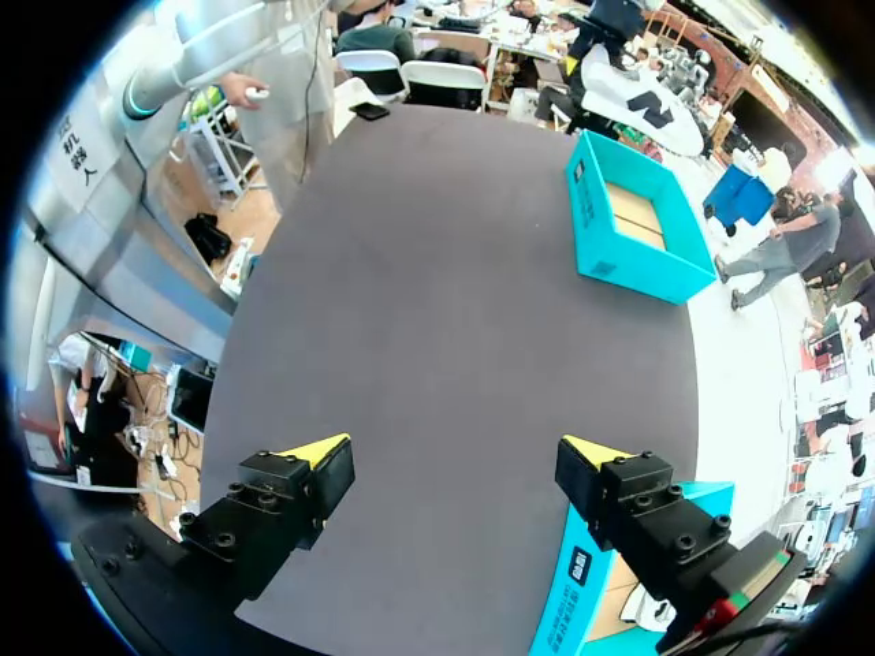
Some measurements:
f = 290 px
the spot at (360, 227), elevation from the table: 0.0 cm
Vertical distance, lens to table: 43.2 cm
